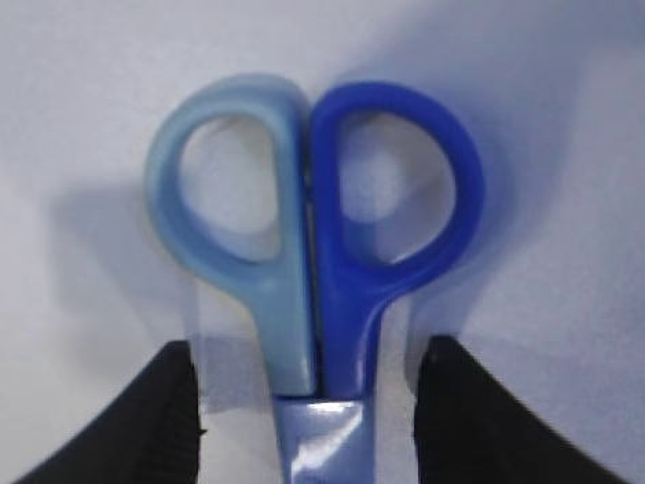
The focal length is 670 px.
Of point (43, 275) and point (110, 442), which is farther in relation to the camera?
point (43, 275)

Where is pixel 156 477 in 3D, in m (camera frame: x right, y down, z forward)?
(-0.022, 0.031, 0.091)

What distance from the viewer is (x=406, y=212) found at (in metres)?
0.11

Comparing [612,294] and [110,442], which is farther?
[612,294]

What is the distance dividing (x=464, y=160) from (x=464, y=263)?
0.81 inches

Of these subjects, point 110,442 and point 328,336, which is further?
point 328,336

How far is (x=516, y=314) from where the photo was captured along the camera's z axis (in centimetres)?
11.9

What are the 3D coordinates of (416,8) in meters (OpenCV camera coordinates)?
(0.014, -0.034, 0.099)

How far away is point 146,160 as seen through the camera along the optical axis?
110mm

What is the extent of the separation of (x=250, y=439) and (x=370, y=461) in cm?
2.4

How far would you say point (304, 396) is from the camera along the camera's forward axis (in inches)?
4.80

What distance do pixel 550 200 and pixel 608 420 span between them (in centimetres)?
4.6

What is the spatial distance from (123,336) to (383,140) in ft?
0.20

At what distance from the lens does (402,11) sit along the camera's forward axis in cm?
9.9

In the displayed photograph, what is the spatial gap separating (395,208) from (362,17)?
0.03m

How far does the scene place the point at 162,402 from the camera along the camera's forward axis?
9.4 centimetres

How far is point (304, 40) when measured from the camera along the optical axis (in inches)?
3.99

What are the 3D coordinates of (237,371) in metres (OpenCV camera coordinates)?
(-0.016, 0.024, 0.128)

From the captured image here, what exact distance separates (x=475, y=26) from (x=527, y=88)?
0.01m

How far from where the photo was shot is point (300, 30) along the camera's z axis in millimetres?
101

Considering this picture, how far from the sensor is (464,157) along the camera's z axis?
0.10 metres
